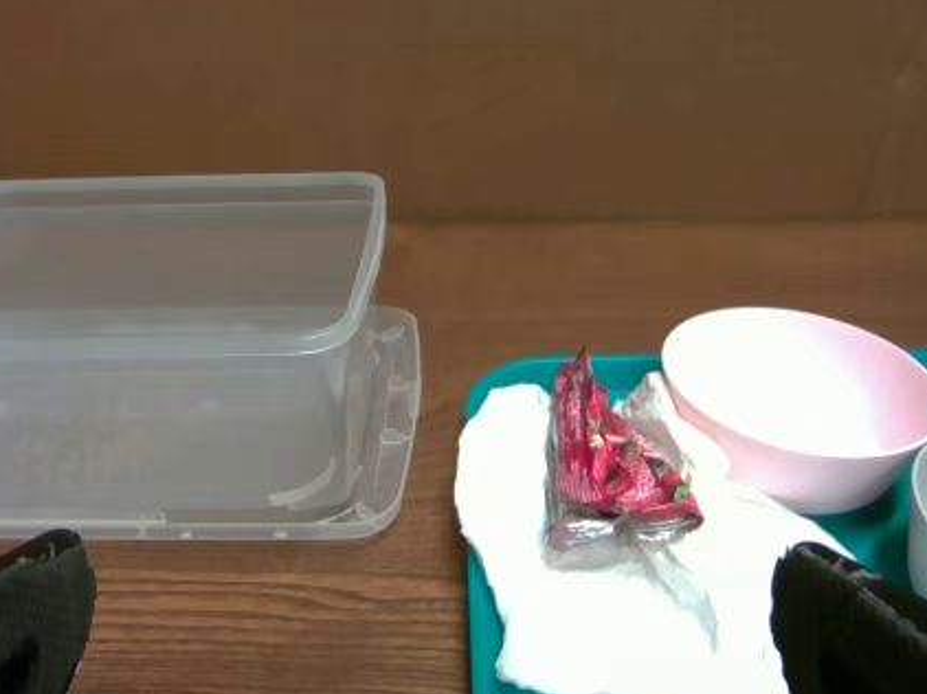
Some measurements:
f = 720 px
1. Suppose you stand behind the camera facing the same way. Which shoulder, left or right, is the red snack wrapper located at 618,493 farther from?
Left.
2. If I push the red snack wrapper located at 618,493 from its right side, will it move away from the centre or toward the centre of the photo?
Toward the centre.
